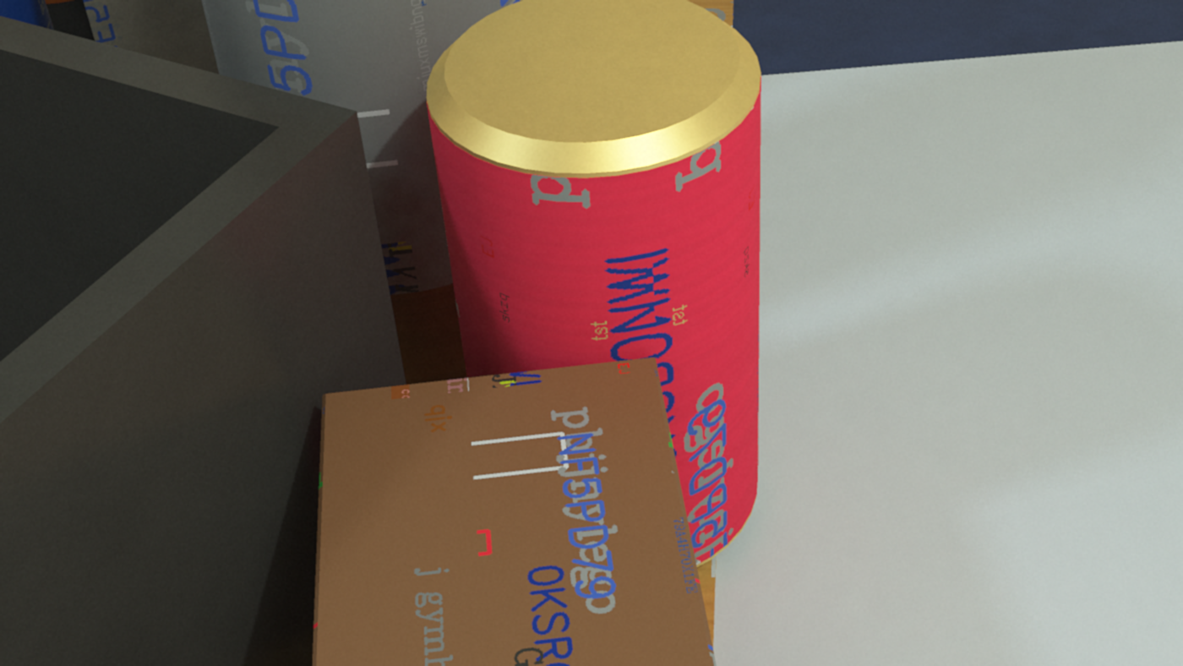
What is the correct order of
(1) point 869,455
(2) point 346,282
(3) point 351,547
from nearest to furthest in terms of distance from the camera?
(3) point 351,547, (2) point 346,282, (1) point 869,455

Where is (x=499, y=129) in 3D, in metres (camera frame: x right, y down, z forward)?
(-0.017, -0.038, 0.304)

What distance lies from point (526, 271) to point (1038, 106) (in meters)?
0.26

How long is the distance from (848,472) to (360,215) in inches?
5.74

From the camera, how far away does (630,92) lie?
1.022 feet

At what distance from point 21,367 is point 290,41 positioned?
119 mm

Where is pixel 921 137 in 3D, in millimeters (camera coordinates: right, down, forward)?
(103, -61, 513)

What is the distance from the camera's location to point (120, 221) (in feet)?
1.18

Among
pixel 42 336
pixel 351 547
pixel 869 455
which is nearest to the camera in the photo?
pixel 42 336

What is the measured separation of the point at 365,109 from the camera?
36.6 cm

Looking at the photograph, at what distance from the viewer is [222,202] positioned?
0.29 metres

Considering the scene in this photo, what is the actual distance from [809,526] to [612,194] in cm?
12.4

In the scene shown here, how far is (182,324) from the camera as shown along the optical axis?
287 mm

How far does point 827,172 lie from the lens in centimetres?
50.1

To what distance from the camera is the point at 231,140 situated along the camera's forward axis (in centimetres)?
32.3

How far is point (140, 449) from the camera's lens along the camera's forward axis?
0.29 m

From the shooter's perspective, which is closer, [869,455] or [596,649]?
[596,649]

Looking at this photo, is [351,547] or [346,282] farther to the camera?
[346,282]

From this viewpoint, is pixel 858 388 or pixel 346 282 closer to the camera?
pixel 346 282

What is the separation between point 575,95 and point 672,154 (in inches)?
0.95

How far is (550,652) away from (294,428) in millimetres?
83

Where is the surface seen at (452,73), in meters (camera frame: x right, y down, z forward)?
(-0.027, -0.051, 0.320)

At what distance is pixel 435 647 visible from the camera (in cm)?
27.4
